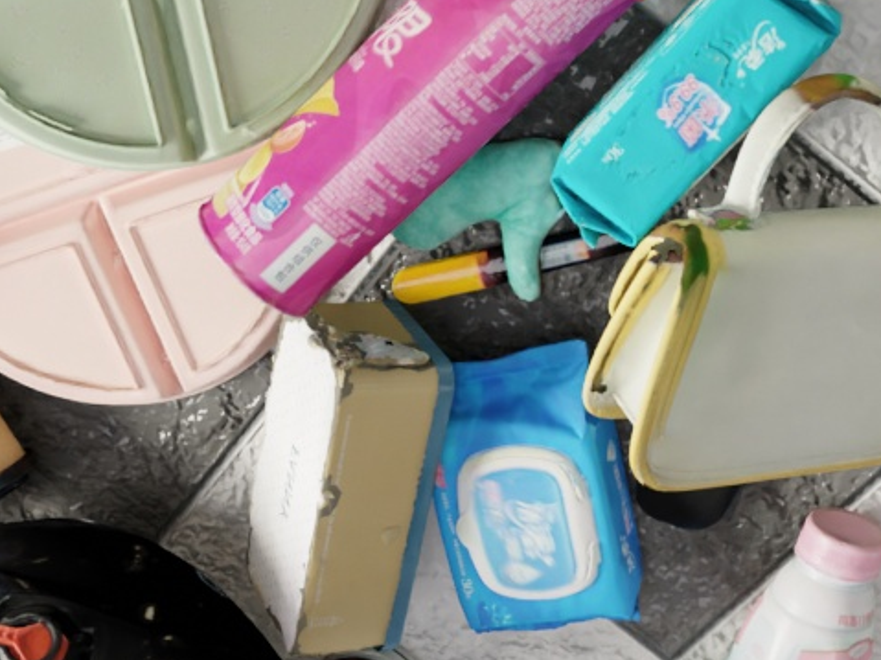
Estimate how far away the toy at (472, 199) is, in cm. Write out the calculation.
Edges: (394, 231), (538, 297)
Real span ~ 7.3 cm
Apparent span = sqrt((538 - 394)**2 + (297 - 231)**2) = 158 px
Focal length ~ 1690 px
Distance from the camera = focal length * real span / apparent span = 1690 * 7.3 / 158 = 78.1 cm
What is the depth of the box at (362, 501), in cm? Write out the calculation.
Edges: (378, 301), (305, 657)
Real span ~ 17.9 cm
Apparent span = sqrt((378 - 305)**2 + (657 - 301)**2) = 363 px
Distance from the camera = focal length * real span / apparent span = 1690 * 17.9 / 363 = 83.3 cm
